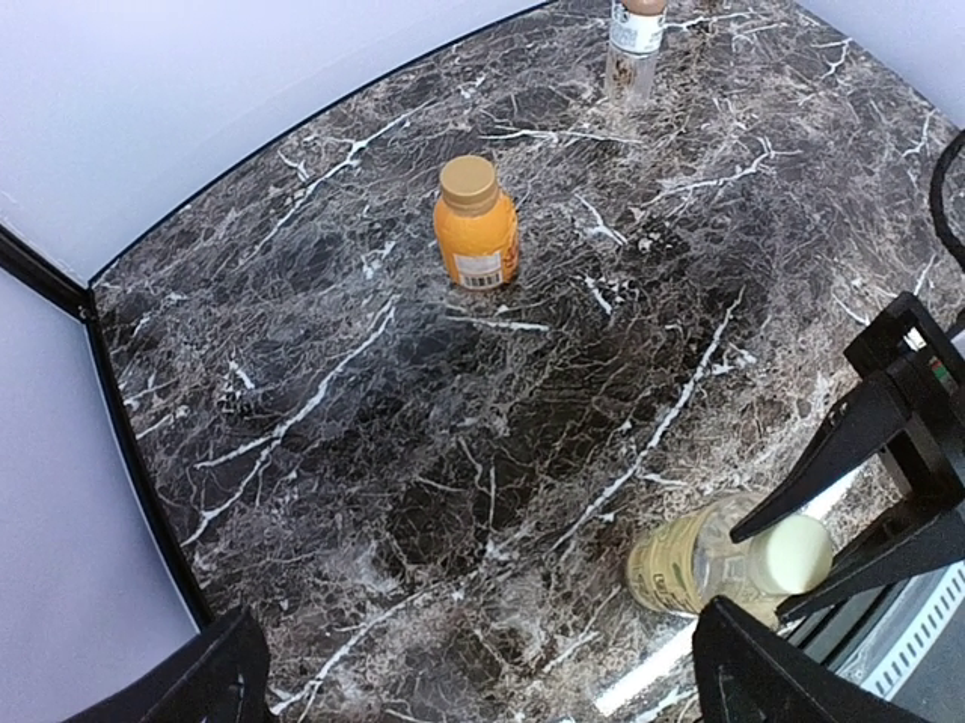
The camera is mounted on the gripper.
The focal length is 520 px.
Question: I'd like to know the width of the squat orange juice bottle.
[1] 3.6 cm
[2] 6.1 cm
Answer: [2]

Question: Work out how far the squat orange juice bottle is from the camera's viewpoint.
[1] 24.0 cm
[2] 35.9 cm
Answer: [2]

